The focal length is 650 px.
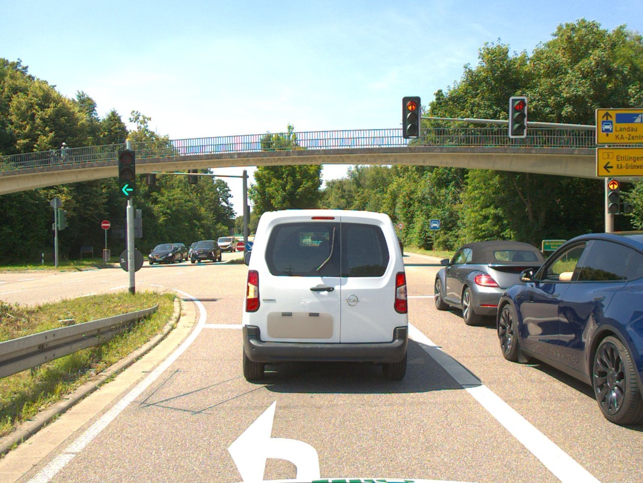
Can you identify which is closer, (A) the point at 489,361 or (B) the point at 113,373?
(B) the point at 113,373

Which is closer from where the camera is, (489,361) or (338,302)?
(338,302)

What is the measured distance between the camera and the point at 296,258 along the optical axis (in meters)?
7.13

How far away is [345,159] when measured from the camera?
37.5 metres

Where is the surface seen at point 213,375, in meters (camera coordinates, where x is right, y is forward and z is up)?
(-1.21, 7.33, -1.44)

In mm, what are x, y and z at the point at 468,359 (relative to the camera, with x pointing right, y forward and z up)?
(1911, 8396, -1453)

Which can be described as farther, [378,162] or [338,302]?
[378,162]

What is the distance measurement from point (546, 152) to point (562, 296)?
93.7 feet

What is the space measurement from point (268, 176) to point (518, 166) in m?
21.2

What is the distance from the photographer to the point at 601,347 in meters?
5.89

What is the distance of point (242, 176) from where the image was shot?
1650 inches

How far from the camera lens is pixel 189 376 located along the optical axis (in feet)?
23.7

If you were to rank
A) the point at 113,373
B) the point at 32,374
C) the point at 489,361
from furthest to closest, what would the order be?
the point at 489,361
the point at 113,373
the point at 32,374

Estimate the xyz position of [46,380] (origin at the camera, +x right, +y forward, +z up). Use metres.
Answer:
(-2.73, 6.48, -1.32)

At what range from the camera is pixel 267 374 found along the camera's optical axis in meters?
6.67

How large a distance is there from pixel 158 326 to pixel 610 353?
283 inches

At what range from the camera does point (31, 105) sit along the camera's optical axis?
5849 cm

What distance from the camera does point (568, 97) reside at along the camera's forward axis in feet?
117

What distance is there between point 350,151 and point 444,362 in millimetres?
28934

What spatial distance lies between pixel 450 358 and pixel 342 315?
8.01 feet

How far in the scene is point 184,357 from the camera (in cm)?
834

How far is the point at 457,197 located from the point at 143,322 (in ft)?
161

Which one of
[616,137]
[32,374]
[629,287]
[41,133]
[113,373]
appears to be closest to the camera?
[629,287]
